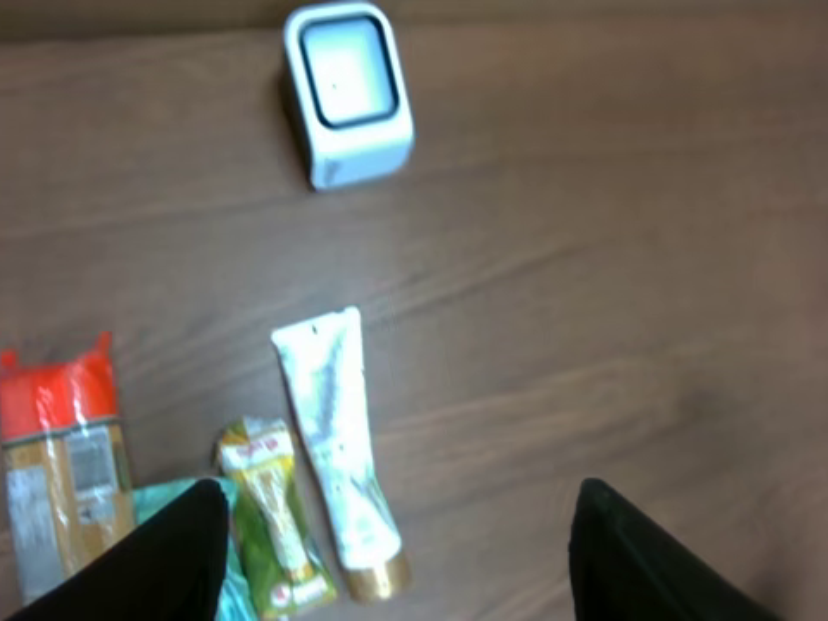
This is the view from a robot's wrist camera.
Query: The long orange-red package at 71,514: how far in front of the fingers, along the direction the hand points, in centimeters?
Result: The long orange-red package at 71,514: 19.4 centimeters.
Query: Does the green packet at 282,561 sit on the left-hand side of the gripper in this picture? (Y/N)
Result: Y
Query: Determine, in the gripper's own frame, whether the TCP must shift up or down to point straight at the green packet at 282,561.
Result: Go down.
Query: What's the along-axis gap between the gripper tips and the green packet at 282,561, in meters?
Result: That'd be 0.196 meters.
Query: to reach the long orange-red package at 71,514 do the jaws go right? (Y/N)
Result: N
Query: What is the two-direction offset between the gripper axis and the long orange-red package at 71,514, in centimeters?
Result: Move 20.6 centimeters left and 20.4 centimeters down.
